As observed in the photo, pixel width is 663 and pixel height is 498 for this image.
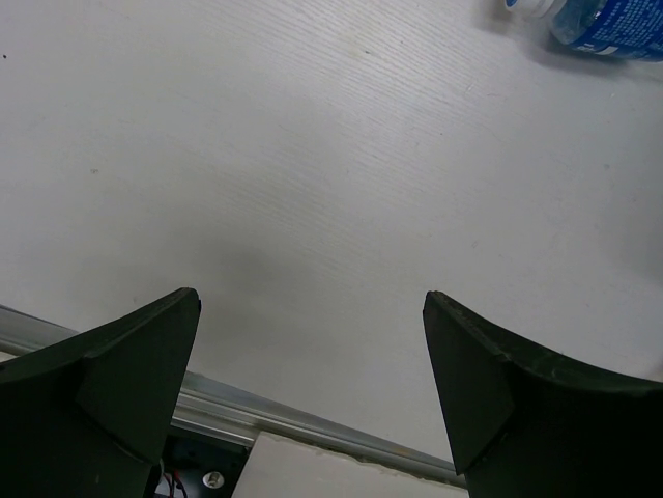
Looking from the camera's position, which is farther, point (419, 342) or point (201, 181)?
point (419, 342)

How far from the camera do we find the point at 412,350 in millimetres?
360

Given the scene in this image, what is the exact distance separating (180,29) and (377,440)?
381 millimetres

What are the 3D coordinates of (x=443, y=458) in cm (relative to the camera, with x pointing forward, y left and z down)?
(39.8, -11.9, 20.2)

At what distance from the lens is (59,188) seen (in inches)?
11.89

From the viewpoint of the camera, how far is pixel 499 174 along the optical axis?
0.319m

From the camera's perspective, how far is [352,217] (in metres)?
0.322

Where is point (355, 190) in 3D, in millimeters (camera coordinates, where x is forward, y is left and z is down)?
(316, -25, -48)

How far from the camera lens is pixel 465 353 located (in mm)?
106

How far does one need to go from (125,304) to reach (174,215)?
8.7 cm

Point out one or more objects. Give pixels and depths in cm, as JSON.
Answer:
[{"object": "blue-label bottle", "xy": [606, 21], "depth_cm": 24.8}]

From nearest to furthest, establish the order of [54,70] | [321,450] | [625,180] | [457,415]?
[457,415] < [54,70] < [625,180] < [321,450]

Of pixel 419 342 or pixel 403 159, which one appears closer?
pixel 403 159

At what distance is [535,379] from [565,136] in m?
0.307

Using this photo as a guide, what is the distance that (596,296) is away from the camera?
1.167ft

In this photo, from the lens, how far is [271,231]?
1.053ft

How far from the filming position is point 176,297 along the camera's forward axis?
0.437 ft
